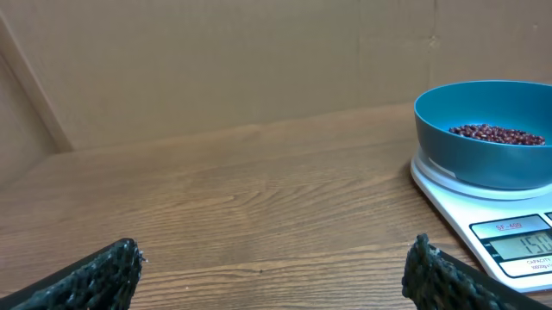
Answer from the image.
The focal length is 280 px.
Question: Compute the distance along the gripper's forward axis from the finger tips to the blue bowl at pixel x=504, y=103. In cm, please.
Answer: Around 27.8 centimeters forward.

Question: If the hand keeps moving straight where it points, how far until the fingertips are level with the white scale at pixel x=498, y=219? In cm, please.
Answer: I'd say 14.6 centimeters.

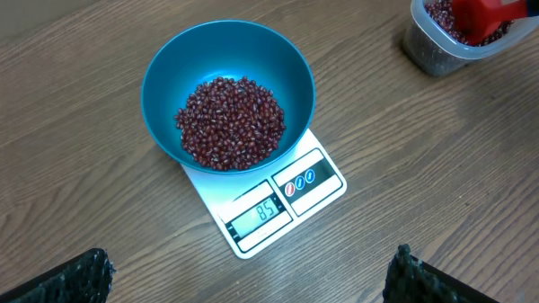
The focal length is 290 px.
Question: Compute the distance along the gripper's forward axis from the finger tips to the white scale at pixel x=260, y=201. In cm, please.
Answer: Around 20.7 centimeters forward.

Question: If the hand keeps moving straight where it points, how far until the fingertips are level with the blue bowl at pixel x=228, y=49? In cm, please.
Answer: I'd say 28.7 centimeters.

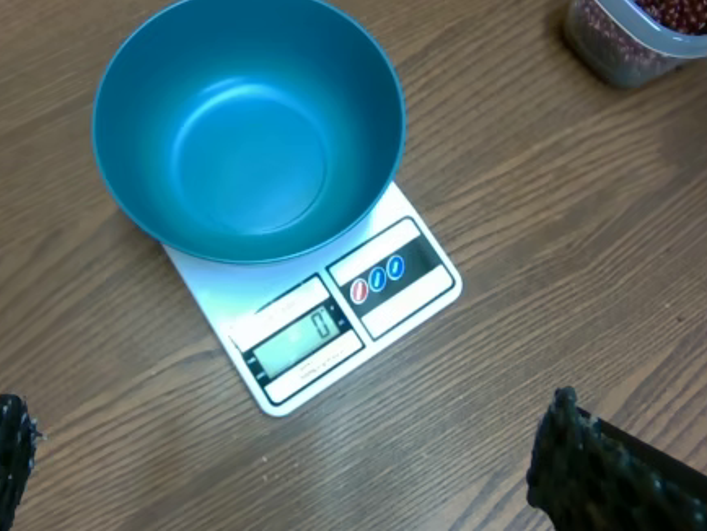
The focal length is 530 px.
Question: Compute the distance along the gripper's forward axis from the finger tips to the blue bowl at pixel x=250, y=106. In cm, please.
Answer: Around 28.6 centimeters forward.

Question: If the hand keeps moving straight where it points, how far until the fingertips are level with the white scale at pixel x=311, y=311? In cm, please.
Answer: I'd say 20.7 centimeters.

